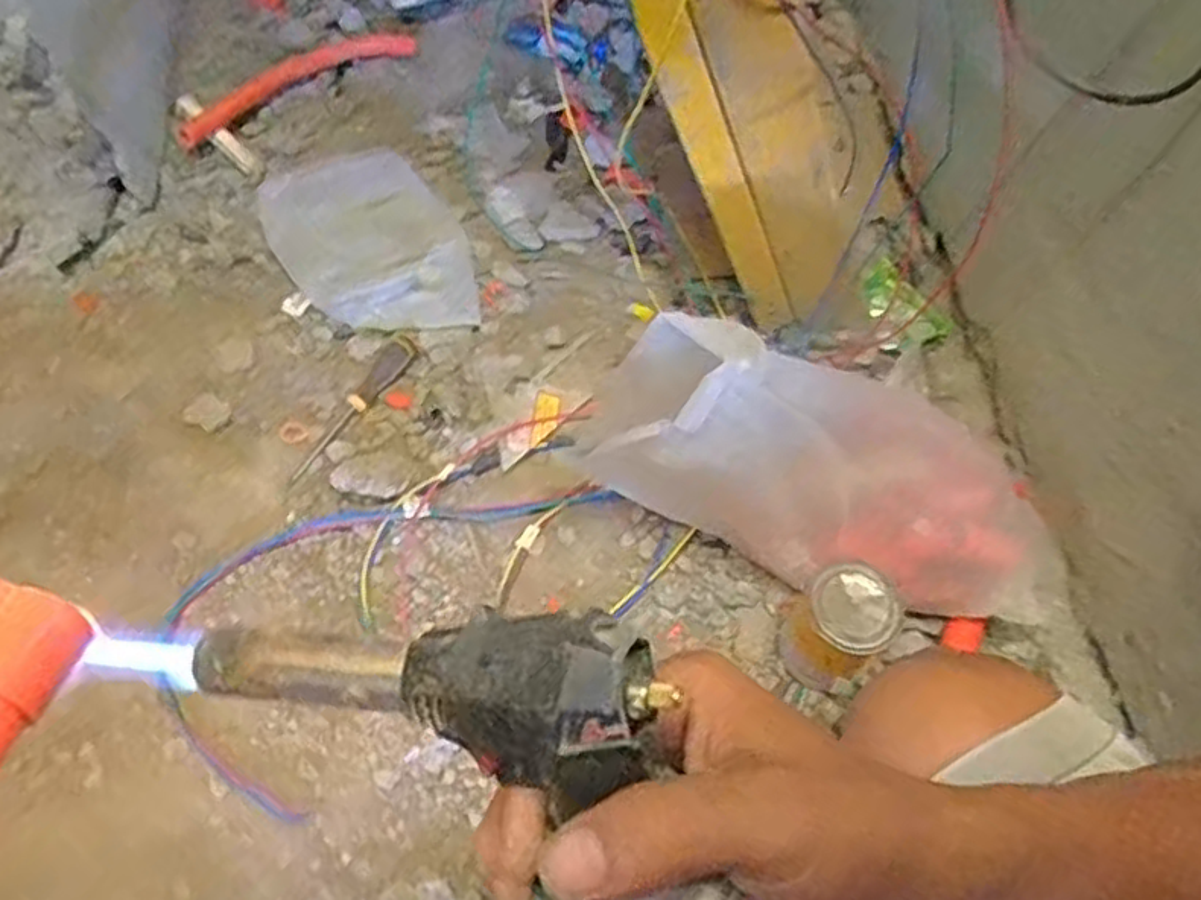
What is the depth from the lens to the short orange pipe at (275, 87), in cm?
123.0
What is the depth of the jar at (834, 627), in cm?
79.8
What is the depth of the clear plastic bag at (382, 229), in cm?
108.2
